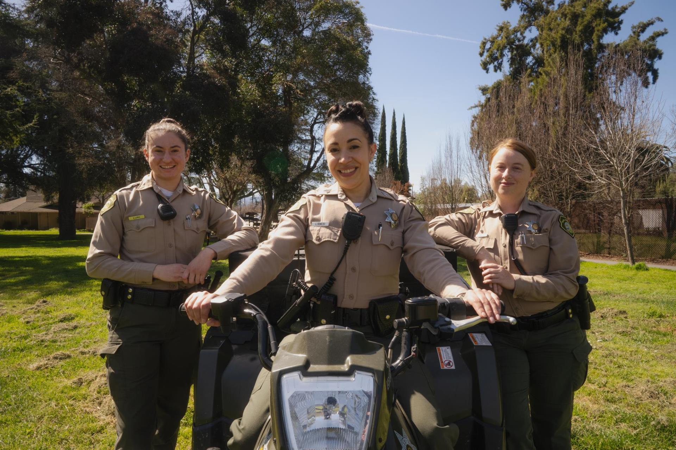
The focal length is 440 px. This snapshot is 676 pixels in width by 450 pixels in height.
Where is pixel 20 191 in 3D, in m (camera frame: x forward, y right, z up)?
(32.19, -23.12, 2.46)

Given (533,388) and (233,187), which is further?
(233,187)

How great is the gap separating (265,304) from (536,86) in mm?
24676

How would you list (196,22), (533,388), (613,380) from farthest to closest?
(196,22)
(613,380)
(533,388)

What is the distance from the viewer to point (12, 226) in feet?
177

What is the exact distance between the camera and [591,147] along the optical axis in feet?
52.7

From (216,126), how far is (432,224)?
58.3 ft

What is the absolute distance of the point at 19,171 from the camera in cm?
2988

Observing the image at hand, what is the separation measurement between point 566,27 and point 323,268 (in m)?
27.5

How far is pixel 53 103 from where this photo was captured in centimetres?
2300

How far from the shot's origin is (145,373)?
278cm

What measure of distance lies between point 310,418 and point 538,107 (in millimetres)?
20122

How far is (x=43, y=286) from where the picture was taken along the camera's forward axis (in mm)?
10852

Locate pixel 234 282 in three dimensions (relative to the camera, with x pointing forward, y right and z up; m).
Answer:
(2.04, -0.48, -0.27)

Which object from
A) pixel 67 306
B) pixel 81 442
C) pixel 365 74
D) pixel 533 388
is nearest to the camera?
pixel 533 388

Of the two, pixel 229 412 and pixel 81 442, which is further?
pixel 81 442

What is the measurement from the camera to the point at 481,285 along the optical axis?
2969 mm

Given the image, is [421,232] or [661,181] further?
[661,181]

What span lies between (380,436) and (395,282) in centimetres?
131

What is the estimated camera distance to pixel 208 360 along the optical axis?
2385 mm

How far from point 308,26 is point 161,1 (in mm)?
8078

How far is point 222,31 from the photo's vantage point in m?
19.2

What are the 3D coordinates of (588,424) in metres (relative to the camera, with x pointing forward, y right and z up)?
(3.80, 2.16, -1.72)
